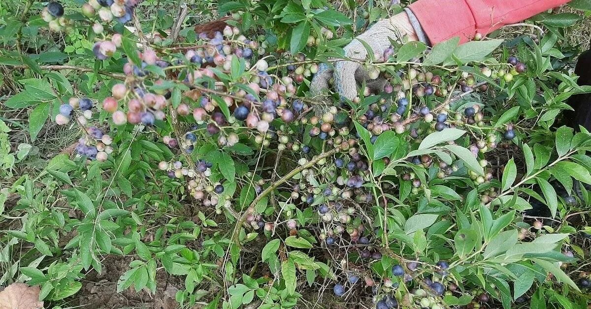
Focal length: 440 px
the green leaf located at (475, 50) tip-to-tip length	2.5 inches
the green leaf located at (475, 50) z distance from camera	18.5 inches
